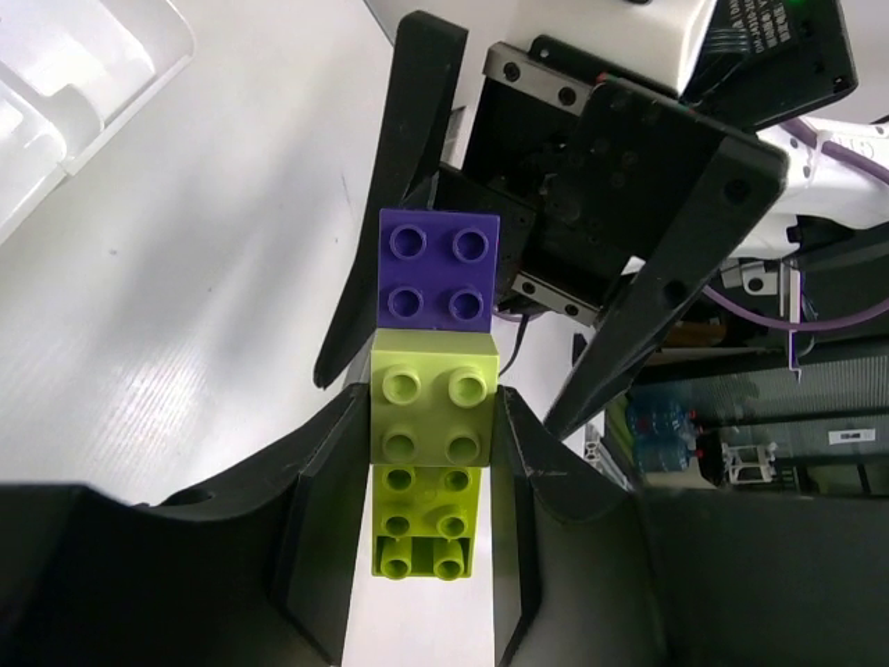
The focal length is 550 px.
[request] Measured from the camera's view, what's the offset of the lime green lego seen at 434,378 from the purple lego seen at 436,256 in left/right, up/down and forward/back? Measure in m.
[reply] 0.001 m to the left, 0.032 m down, 0.010 m back
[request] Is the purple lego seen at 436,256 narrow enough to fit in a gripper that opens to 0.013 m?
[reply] no
